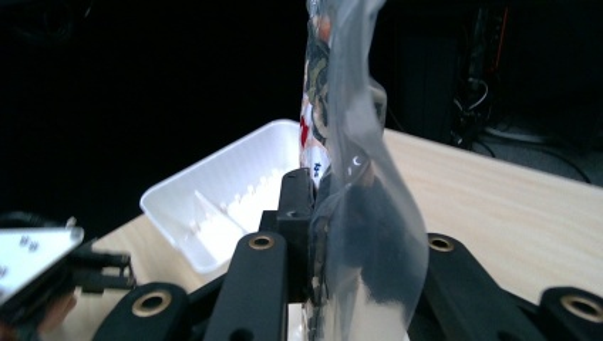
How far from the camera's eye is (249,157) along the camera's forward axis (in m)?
0.48

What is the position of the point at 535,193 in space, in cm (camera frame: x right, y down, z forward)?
(29.1, 2.8, 37.8)

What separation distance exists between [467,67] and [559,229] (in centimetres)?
136.2

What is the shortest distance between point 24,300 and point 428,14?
133.7 cm

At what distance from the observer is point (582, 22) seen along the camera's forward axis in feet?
3.65

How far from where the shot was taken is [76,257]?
268 mm

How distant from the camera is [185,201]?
0.43 m

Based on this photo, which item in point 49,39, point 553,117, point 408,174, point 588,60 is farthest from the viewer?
point 553,117

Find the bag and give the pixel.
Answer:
[342, 107]

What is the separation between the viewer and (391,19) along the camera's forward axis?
49.43 inches

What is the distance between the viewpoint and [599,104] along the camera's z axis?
3.736 ft

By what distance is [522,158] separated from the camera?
1.46 meters

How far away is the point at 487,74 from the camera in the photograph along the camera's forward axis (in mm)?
1522

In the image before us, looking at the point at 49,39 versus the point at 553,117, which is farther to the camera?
the point at 553,117

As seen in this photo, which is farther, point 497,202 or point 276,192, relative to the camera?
point 276,192

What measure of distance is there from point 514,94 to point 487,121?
0.605 feet

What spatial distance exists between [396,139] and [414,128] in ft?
3.25

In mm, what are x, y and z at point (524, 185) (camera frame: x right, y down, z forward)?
(287, 18, 392)
